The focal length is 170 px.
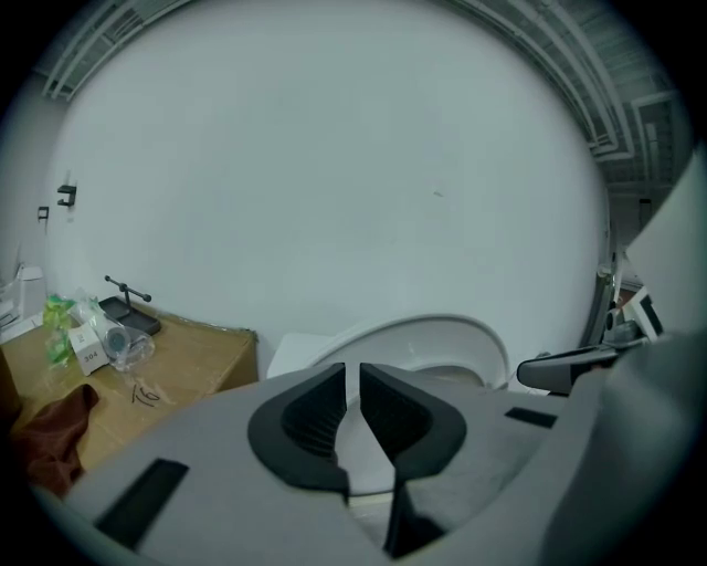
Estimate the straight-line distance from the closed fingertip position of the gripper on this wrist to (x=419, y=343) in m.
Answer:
0.079

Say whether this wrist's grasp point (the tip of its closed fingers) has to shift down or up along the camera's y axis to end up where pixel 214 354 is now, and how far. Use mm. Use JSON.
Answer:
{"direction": "down", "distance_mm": 84}

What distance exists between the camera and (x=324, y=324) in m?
0.368

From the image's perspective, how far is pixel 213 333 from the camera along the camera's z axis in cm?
30.9

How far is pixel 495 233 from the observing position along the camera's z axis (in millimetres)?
386

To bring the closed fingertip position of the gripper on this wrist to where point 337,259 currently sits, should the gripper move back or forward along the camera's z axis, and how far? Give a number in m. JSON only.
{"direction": "forward", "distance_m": 0.237}

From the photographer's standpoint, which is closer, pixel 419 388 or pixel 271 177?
pixel 419 388

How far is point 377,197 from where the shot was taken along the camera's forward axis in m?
0.334

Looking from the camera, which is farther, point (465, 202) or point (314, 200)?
point (465, 202)

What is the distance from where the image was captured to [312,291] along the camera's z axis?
353 mm

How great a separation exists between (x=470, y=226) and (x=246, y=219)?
535 millimetres

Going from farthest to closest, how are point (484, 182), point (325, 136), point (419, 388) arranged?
point (484, 182), point (325, 136), point (419, 388)

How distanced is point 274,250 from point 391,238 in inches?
9.89

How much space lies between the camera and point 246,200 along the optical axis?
0.984ft

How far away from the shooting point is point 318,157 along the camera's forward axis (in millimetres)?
302

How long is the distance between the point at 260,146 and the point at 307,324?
16.32 inches

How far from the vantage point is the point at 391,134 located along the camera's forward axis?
0.308 metres

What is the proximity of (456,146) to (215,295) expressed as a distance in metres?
0.714

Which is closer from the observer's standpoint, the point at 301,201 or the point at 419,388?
the point at 419,388

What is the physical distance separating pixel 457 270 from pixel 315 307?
0.366 meters

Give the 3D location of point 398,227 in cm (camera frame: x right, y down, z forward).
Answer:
(10.3, -12.2, 35.1)

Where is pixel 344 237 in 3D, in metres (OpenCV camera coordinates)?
(-0.015, -0.095, 0.341)

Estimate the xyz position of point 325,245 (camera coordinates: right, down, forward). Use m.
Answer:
(-0.054, -0.076, 0.339)

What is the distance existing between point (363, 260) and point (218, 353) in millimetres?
351

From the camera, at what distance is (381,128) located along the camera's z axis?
0.992 feet

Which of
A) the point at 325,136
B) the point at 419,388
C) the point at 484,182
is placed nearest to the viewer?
the point at 419,388

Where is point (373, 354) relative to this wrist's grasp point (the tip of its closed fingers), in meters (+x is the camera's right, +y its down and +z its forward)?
(0.014, 0.016, 0.044)
